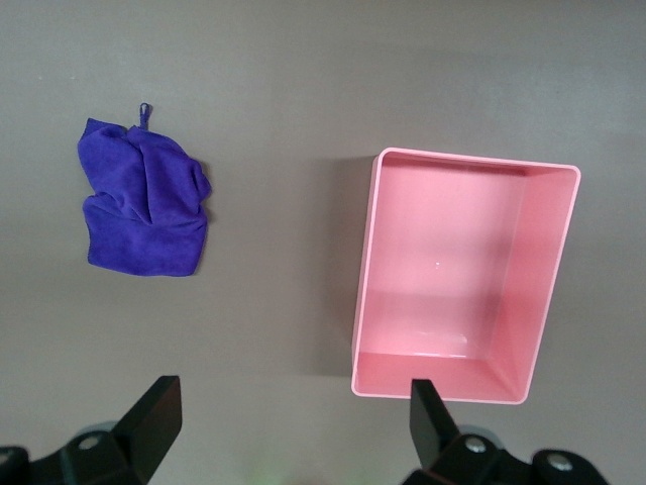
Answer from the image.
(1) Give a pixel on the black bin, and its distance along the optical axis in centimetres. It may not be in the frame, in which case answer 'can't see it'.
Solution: can't see it
(2) Using depth, how far is pixel column 350, row 470 from pixel column 266, row 278? Round it.
Solution: 38 cm
(3) What distance is there between pixel column 314, row 50 and the pink bin near column 365, row 273? Round it. It may not be in the frame, in which case answer 'can't see it'.
Solution: 30 cm
(4) From the cloth near column 144, row 199, how far is pixel column 23, row 117? Round it. It may not be in the frame, in which case answer 'can't see it'.
Solution: 20 cm
